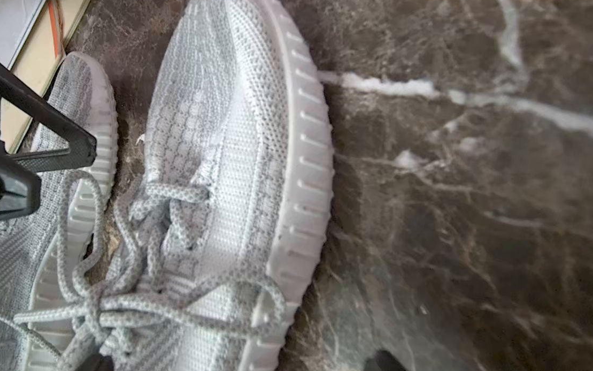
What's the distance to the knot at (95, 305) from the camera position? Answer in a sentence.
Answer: The distance from the camera to the knot at (95, 305) is 0.122 m.
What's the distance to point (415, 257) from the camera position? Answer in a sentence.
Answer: The distance from the camera to point (415, 257) is 0.137 m.
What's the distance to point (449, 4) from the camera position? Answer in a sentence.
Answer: The distance from the camera to point (449, 4) is 0.140 m.
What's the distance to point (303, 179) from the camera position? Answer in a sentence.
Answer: The distance from the camera to point (303, 179) is 0.136 m.
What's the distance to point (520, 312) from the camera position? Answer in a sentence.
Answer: The distance from the camera to point (520, 312) is 0.121 m.
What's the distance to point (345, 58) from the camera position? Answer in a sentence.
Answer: The distance from the camera to point (345, 58) is 0.159 m.
